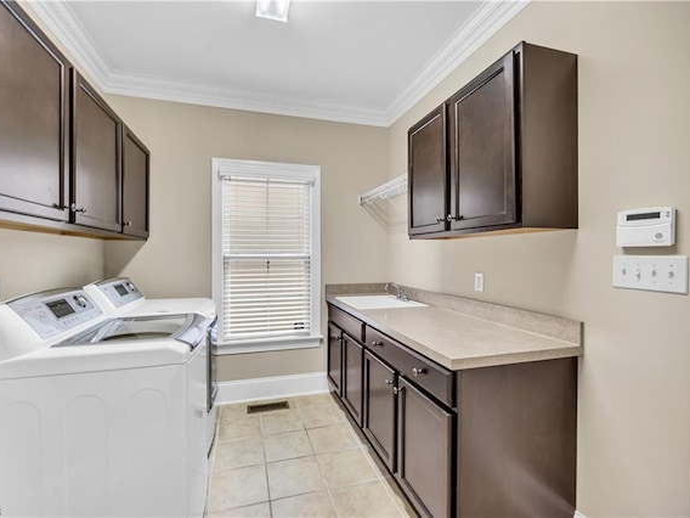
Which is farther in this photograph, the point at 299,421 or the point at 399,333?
the point at 299,421

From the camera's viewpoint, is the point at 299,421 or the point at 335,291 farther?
the point at 335,291

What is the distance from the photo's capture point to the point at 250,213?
3027mm

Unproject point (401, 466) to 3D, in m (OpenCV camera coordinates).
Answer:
(0.29, 1.07, 1.75)

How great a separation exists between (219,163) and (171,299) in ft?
3.99

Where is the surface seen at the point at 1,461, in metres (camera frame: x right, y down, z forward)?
(-1.21, 0.71, 1.16)

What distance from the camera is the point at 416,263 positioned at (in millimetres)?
2929

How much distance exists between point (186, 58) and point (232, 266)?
164cm

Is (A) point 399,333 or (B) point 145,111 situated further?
(B) point 145,111

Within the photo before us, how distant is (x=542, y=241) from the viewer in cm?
176

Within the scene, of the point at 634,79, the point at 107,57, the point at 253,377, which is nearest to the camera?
the point at 634,79

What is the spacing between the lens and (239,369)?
9.81 ft

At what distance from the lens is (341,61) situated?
98.4 inches

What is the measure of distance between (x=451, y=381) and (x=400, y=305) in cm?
131

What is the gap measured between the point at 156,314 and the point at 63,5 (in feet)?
6.09

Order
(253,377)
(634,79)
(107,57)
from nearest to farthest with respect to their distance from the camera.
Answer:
(634,79) < (107,57) < (253,377)

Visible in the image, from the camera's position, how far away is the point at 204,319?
2.02m

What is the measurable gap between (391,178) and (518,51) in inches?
78.1

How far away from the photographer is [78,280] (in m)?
2.28

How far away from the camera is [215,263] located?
291 centimetres

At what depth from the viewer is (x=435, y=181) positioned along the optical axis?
202 centimetres

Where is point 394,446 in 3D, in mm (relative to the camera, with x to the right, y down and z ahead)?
(262, 1007, 1815)

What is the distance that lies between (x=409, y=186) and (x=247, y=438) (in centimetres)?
213
